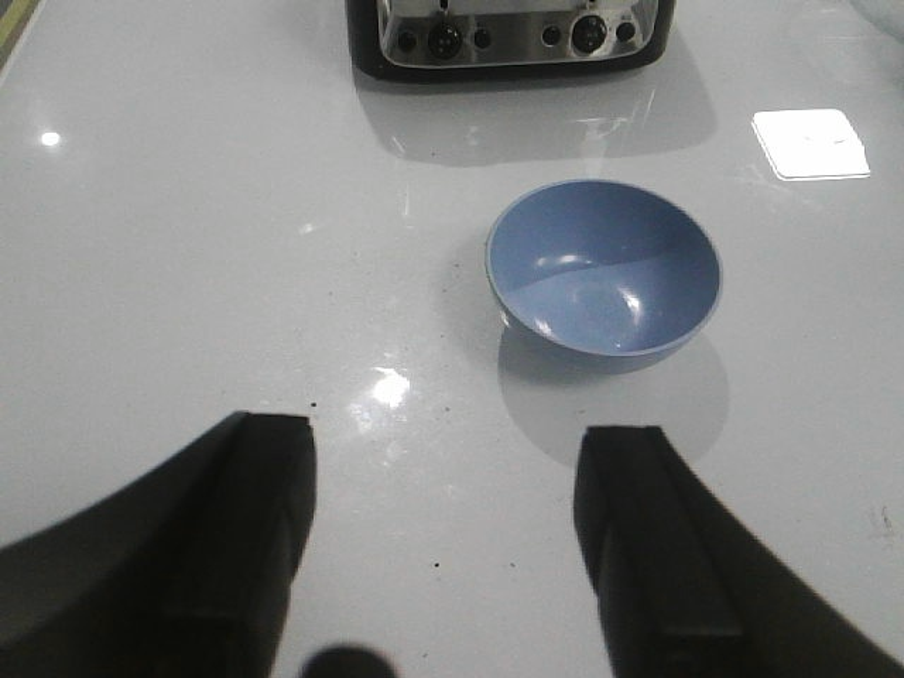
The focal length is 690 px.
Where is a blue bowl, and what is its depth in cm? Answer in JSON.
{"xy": [598, 264], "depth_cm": 45.8}
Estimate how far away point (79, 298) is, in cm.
45.2
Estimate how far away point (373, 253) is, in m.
0.475
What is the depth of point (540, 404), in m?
0.403
